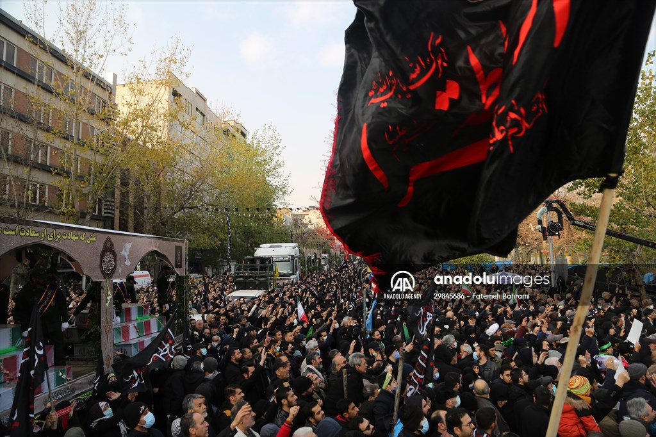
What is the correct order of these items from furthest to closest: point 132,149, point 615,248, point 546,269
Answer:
point 546,269
point 132,149
point 615,248

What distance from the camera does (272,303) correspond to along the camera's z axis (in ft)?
50.0

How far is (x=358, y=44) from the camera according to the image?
3.12 meters

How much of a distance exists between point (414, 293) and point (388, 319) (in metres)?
1.81

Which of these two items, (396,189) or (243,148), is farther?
(243,148)

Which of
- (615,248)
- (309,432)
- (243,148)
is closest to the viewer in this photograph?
(309,432)

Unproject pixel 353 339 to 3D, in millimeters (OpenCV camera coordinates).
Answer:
(510, 2432, 9562)

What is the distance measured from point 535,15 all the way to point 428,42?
65cm

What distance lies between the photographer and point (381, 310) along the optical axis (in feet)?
50.1

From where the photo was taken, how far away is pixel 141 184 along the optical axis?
2488 centimetres

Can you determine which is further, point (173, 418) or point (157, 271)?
point (157, 271)

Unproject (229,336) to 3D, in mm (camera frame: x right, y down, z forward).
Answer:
(-2080, 2470, 9977)

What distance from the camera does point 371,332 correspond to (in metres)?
10.5

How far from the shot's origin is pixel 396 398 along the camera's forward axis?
444 centimetres

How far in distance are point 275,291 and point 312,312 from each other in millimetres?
9272

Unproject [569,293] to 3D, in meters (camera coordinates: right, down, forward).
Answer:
(10.08, 3.14, 19.80)

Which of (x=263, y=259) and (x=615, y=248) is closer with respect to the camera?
(x=615, y=248)

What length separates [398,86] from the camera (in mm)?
2576

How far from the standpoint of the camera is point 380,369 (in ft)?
23.8

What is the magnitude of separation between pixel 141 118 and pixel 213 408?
1813 centimetres

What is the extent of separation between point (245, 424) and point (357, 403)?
6.66 feet

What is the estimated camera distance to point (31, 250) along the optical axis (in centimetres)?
823

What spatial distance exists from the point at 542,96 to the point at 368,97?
97 centimetres
